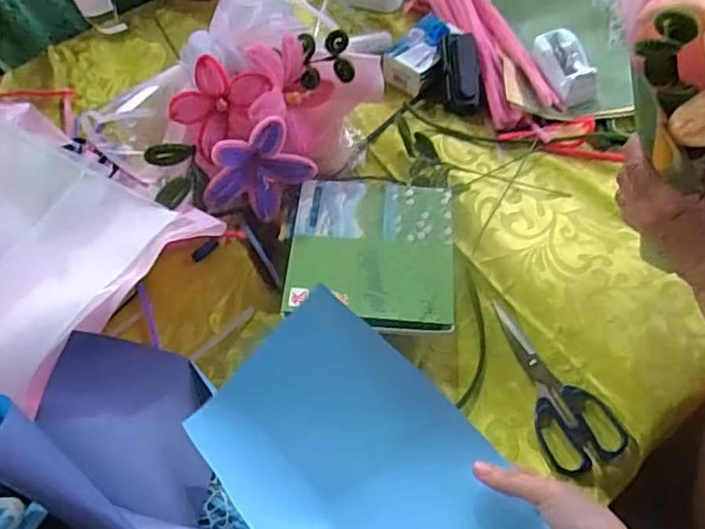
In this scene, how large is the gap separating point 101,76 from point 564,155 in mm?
641

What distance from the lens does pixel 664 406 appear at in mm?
579

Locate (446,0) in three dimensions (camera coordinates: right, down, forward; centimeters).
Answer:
(13.5, -38.1, 85.9)

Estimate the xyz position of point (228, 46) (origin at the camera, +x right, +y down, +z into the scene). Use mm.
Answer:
(-141, -248, 671)

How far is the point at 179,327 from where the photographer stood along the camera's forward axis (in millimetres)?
637

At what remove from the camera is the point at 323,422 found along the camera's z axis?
47.5cm

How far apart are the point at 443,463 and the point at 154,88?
53.3 cm

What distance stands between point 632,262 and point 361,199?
307 millimetres

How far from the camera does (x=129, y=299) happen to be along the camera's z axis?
26.35 inches

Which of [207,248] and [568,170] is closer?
[207,248]

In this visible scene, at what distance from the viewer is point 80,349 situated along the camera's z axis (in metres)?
0.529

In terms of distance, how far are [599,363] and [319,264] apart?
0.297 meters

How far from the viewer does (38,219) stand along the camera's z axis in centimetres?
62.5

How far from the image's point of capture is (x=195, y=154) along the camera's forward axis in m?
0.666

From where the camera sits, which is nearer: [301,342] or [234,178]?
[301,342]

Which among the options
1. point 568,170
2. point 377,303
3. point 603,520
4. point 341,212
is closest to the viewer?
point 603,520

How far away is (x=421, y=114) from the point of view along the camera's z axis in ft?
2.535

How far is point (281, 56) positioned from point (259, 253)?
0.220 meters

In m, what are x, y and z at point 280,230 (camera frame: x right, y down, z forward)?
(-0.081, -0.038, 0.665)

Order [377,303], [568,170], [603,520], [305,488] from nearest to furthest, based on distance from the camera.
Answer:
1. [603,520]
2. [305,488]
3. [377,303]
4. [568,170]

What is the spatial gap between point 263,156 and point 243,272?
13.0 cm

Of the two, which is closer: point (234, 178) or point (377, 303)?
point (377, 303)

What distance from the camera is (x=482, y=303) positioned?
2.105ft
